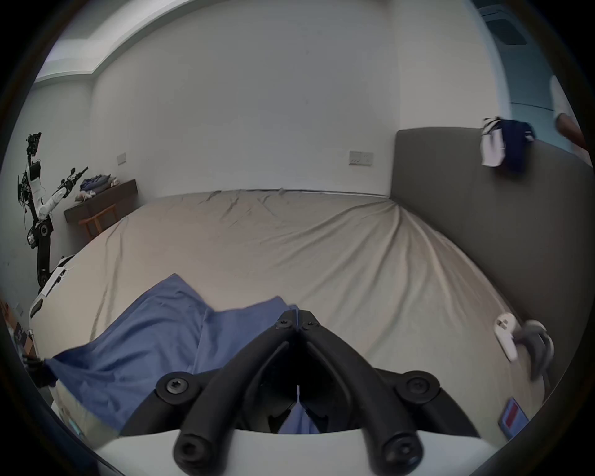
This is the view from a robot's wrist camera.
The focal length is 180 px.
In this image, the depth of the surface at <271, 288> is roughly 39.8 cm.
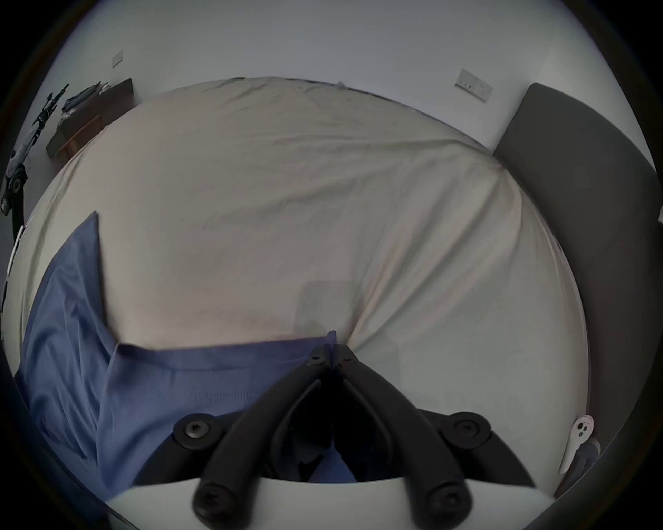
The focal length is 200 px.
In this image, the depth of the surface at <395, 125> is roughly 34.1 cm.
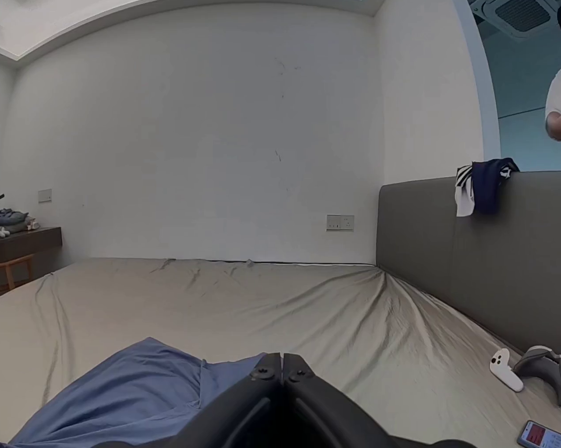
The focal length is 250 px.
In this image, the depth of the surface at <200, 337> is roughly 61.3 cm.
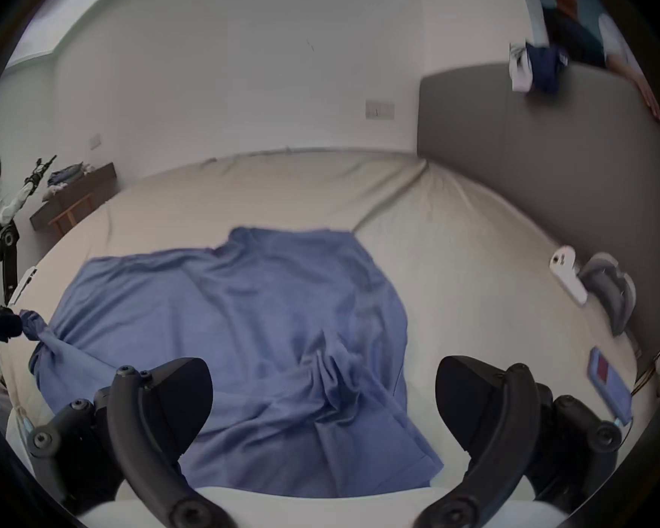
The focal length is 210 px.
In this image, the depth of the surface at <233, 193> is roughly 68.1 cm.
